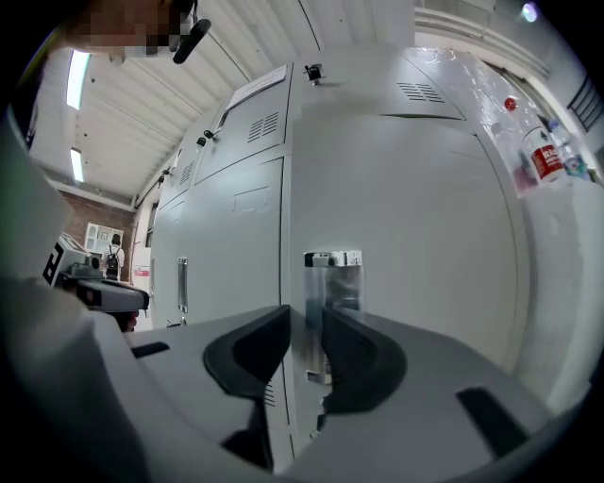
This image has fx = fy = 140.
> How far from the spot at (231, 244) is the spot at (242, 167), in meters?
That's roughly 0.138 meters.
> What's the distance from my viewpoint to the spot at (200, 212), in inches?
It's 9.8 inches away.
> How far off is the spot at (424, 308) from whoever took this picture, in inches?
4.5 inches, roughly.
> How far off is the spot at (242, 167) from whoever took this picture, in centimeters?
About 22.6 centimeters.
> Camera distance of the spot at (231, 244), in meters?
0.199 meters.
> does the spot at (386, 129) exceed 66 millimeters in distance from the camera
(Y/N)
Y
